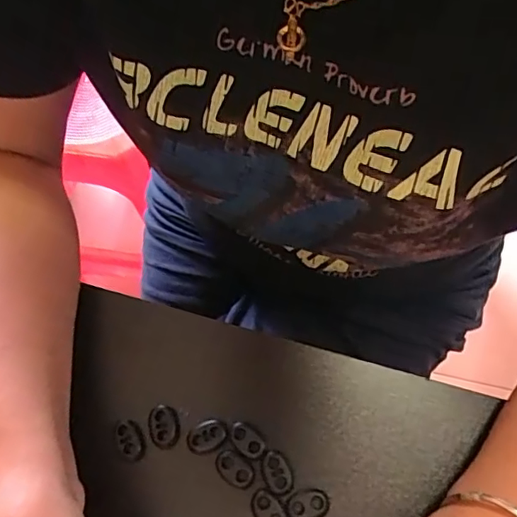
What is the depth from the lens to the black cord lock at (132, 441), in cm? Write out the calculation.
Opposite edges: (130, 419), (130, 462)
Real size parallel to the image plane ≈ 2.3 cm
Size in the image = 462 - 419 = 43 px
Focal length ≈ 530 px
Distance = focal length × real size / size in the image = 530 × 2.3 / 43 = 28.3 cm
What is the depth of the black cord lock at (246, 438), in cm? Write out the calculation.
Opposite edges: (232, 425), (261, 455)
Real size parallel to the image plane ≈ 2.2 cm
Size in the image = √((261 - 232)² + (455 - 425)²) = 42 px
Distance = focal length × real size / size in the image = 530 × 2.2 / 42 = 27.8 cm
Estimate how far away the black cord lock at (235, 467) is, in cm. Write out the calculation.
Opposite edges: (216, 456), (252, 482)
Real size parallel to the image plane ≈ 2.4 cm
Size in the image = √((252 - 216)² + (482 - 456)²) = 44 px
Distance = focal length × real size / size in the image = 530 × 2.4 / 44 = 28.9 cm
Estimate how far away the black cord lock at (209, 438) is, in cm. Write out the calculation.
Opposite edges: (186, 436), (227, 436)
Real size parallel to the image plane ≈ 2.2 cm
Size in the image = 227 - 186 = 41 px
Distance = focal length × real size / size in the image = 530 × 2.2 / 41 = 28.4 cm
